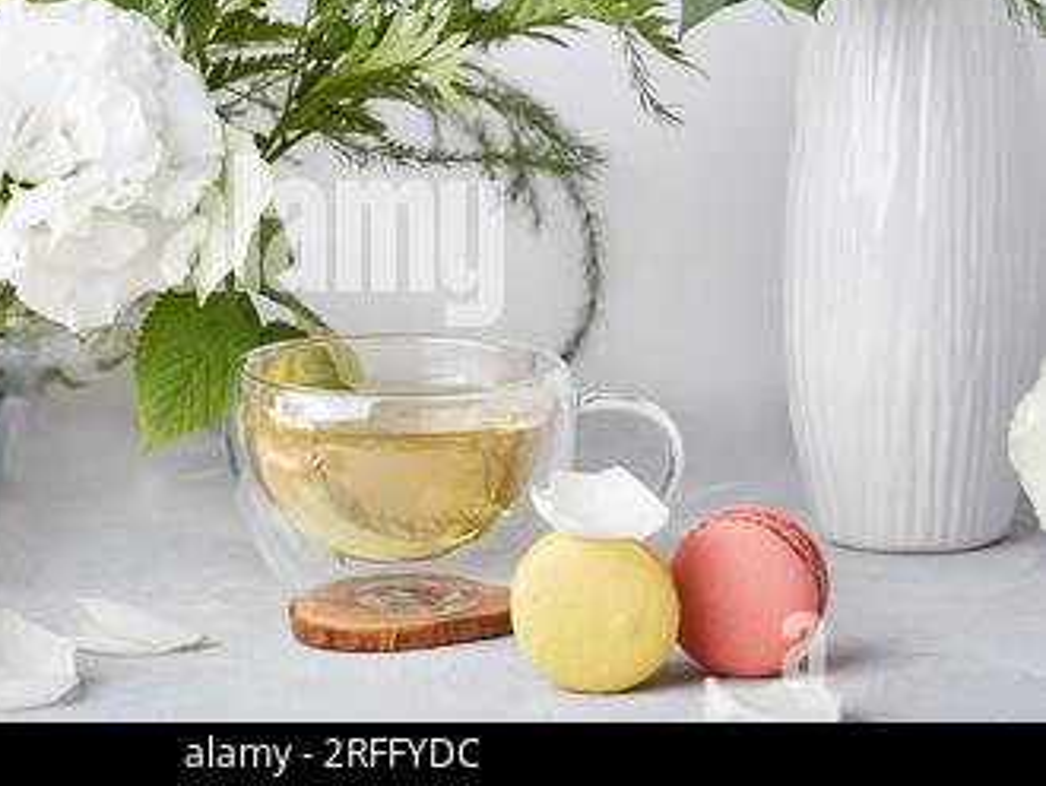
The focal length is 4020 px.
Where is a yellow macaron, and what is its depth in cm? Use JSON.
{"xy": [594, 613], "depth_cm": 105.5}
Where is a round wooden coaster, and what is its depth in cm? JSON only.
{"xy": [397, 613], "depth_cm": 111.5}
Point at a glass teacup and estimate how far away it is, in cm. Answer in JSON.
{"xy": [404, 457], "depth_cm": 110.4}
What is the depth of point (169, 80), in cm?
108.9
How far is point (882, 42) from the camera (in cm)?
118.1
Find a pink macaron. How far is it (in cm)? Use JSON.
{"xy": [749, 591], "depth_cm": 106.7}
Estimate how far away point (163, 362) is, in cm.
115.8
